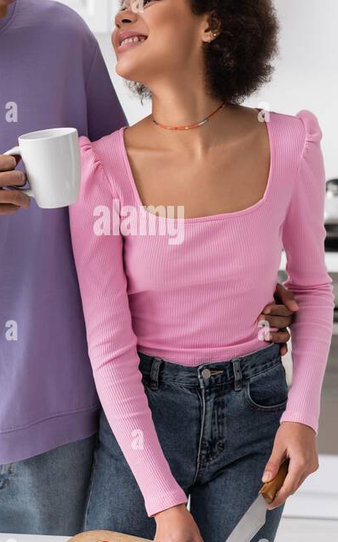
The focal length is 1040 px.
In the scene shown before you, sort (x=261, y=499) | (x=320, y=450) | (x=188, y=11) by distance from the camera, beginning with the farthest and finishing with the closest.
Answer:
1. (x=320, y=450)
2. (x=188, y=11)
3. (x=261, y=499)

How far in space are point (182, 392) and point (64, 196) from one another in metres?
0.37

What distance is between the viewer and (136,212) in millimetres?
1435

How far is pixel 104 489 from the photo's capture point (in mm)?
1481

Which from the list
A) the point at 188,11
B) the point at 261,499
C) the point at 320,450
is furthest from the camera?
the point at 320,450

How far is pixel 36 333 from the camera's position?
145 cm

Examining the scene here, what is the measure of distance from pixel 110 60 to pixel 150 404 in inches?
88.1

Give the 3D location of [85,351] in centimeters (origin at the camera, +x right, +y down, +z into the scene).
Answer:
(-12, 12, 152)

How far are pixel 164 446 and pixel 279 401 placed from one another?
0.59ft

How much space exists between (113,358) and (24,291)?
0.52 feet

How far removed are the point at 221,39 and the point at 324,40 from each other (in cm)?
198

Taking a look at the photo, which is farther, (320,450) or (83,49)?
(320,450)

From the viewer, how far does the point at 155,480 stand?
1343 millimetres

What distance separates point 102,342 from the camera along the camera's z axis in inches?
55.9

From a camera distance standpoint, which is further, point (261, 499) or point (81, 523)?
point (81, 523)

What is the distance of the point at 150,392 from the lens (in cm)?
145

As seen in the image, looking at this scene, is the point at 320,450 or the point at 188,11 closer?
the point at 188,11

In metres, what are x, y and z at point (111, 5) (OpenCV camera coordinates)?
(-0.17, -0.77, 3.03)

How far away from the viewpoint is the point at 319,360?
1510 mm

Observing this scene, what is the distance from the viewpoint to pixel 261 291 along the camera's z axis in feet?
4.87

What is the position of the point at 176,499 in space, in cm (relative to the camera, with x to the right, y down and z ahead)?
(1, 29, 133)

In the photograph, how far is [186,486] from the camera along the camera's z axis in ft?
4.82

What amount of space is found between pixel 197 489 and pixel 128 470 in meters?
0.10
